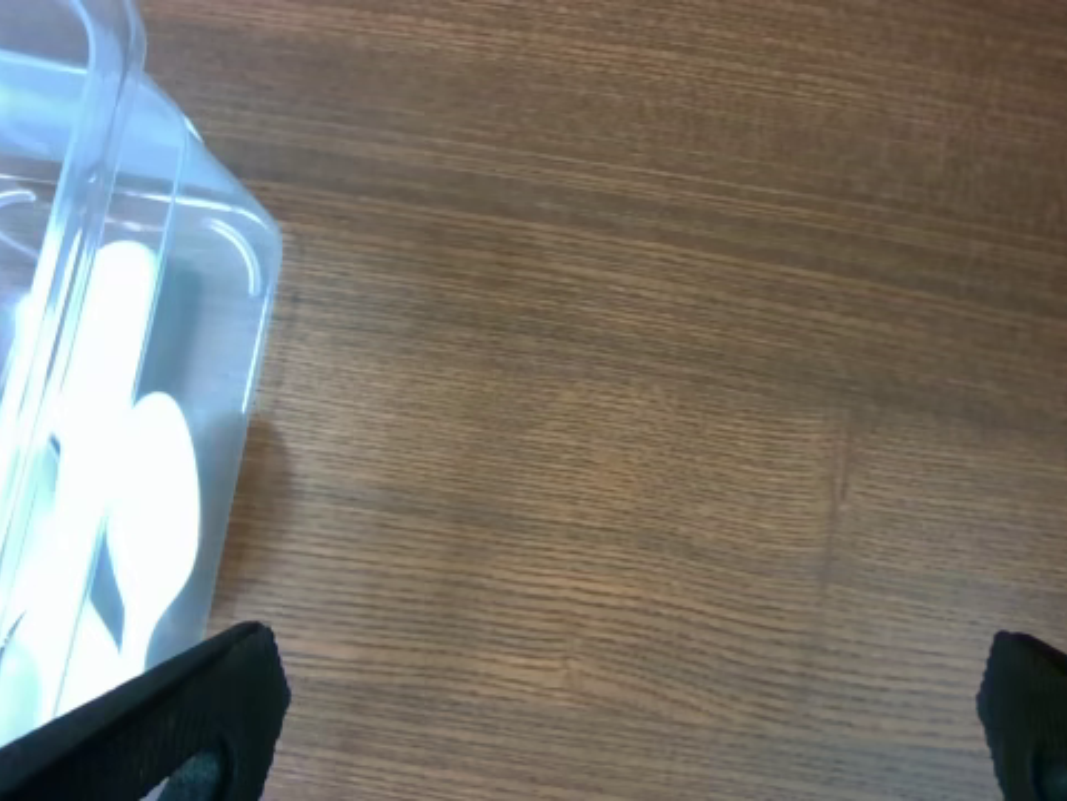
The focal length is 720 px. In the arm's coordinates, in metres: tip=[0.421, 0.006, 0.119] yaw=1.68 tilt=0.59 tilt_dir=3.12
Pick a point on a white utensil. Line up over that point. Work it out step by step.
White utensil: pixel (156, 497)
Where the gripper would land: (597, 578)
Offset right in the picture ≈ -0.123 m
Offset up in the picture ≈ 0.023 m
Picture right, in the arm's axes = (cos(yaw), sin(yaw)) = (cos(1.68), sin(1.68)) = (-0.109, 0.994)
Picture up, in the arm's axes = (-sin(yaw), cos(yaw)) = (-0.994, -0.109)
Move = offset right × picture right + offset up × picture up = -0.123 × (-0.109, 0.994) + 0.023 × (-0.994, -0.109) = (-0.009, -0.125) m
Target = tip + move = (0.421, 0.006) + (-0.009, -0.125) = (0.412, -0.119) m
Distance to move = √((-0.009)² + (-0.125)²) = 0.125 m
Lined up already (within 0.02 m)? 0.125 ≥ 0.02, so no
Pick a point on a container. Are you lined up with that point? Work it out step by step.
Container: pixel (76, 176)
Where the gripper would land: (597, 578)
Offset right in the picture ≈ -0.100 m
Offset up in the picture ≈ 0.079 m
Picture right, in the arm's axes = (cos(yaw), sin(yaw)) = (cos(1.68), sin(1.68)) = (-0.109, 0.994)
Picture up, in the arm's axes = (-sin(yaw), cos(yaw)) = (-0.994, -0.109)
Move = offset right × picture right + offset up × picture up = -0.100 × (-0.109, 0.994) + 0.079 × (-0.994, -0.109) = (-0.068, -0.108) m
Target = tip + move = (0.421, 0.006) + (-0.068, -0.108) = (0.353, -0.102) m
Distance to move = √((-0.068)² + (-0.108)²) = 0.128 m
Lined up (within 0.02 m)? 0.128 ≥ 0.02, so no
